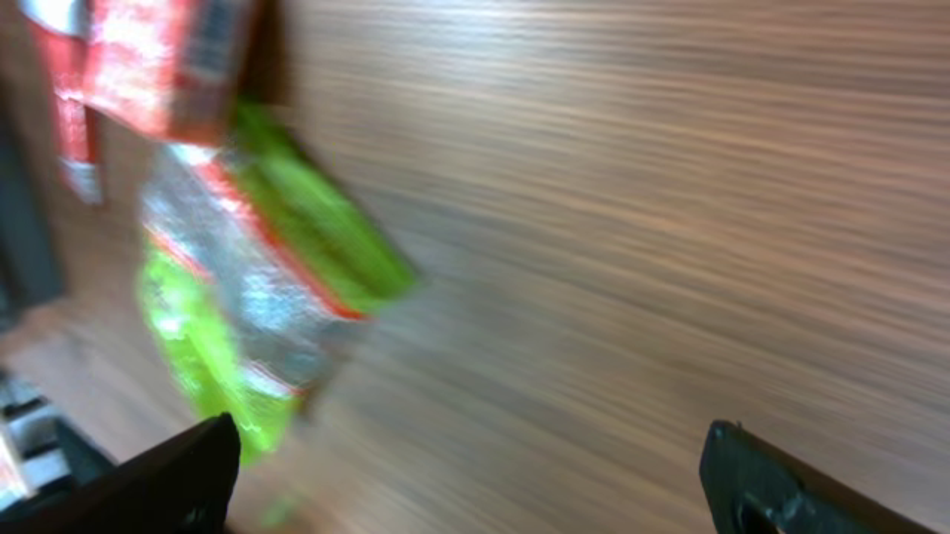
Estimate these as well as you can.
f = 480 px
Does the TCP fall short of the red-and-white packet at pixel <166, 43> after 10 in along its heading?
No.
Is the red-and-white packet at pixel <166, 43> sitting left or right of the fingertips? Tell me briefly.
Confirmed: left.
